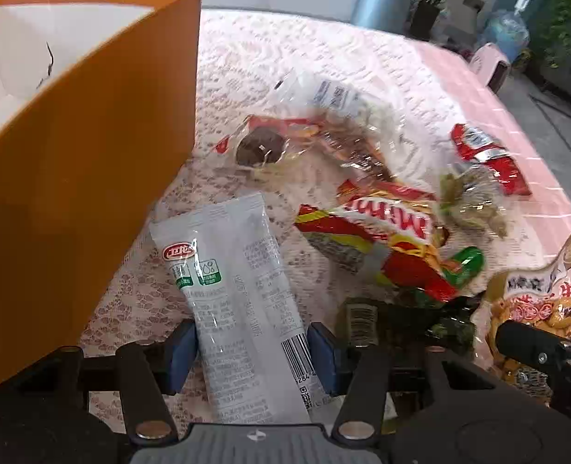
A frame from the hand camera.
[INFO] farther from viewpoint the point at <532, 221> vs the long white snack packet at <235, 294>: the point at <532, 221>
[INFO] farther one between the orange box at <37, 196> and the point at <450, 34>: the point at <450, 34>
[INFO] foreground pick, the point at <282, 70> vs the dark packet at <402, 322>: the dark packet at <402, 322>
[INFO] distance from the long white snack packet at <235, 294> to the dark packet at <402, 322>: 8.2 centimetres
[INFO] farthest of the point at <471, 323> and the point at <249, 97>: the point at <249, 97>
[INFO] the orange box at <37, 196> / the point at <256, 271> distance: 9.5 centimetres
